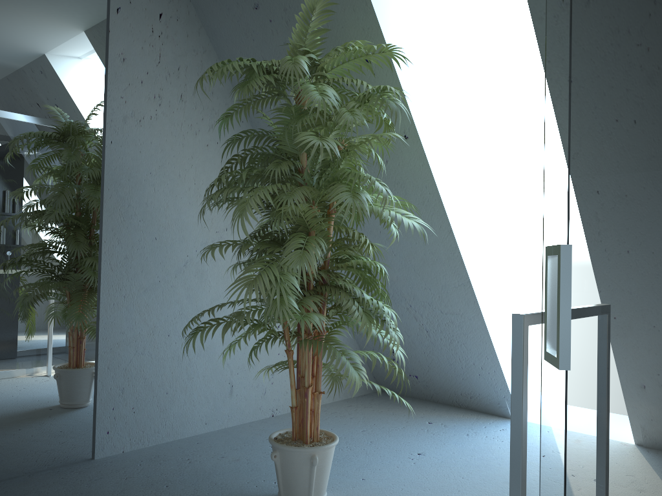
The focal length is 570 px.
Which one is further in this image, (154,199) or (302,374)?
(154,199)

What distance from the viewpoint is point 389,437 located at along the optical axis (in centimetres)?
322

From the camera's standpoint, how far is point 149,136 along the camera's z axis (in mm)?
2967

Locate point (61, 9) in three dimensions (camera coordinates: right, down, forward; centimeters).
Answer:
(-125, -111, 266)

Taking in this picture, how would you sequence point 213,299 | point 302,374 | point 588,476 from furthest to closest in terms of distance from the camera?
point 213,299 > point 302,374 > point 588,476

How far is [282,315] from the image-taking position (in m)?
2.07

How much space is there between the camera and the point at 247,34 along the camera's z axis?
306cm

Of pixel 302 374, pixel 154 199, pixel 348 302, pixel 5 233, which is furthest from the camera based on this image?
pixel 154 199

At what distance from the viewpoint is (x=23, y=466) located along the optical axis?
2.53 meters

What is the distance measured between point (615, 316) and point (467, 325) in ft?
9.06

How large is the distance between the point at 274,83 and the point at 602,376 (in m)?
1.71

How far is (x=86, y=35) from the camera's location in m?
2.74

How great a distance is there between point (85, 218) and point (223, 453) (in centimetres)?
134

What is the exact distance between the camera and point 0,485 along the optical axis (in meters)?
2.42

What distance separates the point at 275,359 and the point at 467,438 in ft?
4.06

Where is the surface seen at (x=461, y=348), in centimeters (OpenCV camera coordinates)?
(81, 62, 356)

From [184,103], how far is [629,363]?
2839mm

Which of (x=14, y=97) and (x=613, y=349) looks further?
(x=14, y=97)

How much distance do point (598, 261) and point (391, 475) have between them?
2187 mm

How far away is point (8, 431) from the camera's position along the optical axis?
2.49 m

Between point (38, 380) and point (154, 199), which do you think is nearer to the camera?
point (38, 380)

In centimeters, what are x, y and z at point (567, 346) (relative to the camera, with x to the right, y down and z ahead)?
(28, 12, 68)

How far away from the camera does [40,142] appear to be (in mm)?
2587
